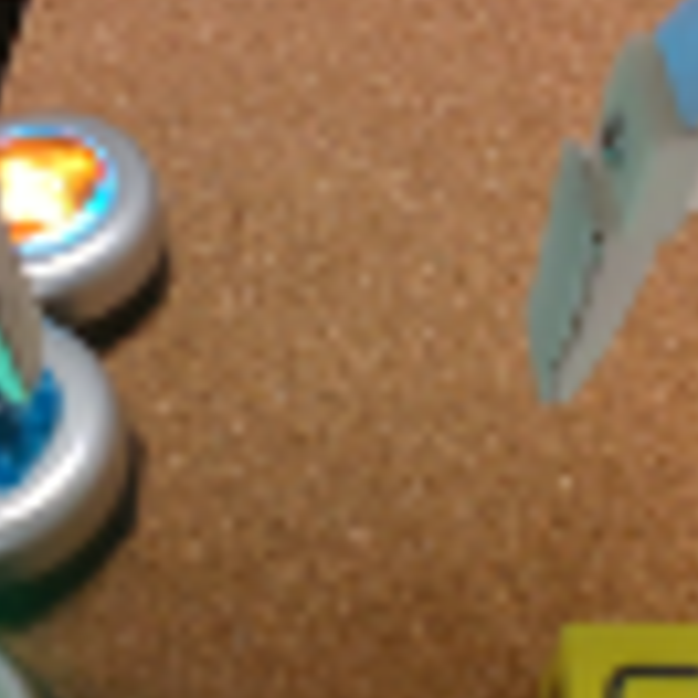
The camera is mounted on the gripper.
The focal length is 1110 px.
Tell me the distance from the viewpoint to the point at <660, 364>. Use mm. Depth: 311 mm.
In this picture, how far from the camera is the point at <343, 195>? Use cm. I'd say 34.9 cm.
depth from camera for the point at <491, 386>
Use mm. 308 mm, roughly.
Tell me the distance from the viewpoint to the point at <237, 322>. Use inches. It's 12.7 in away.
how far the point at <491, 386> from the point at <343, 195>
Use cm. About 8.2 cm.
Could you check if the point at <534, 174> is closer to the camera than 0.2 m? No
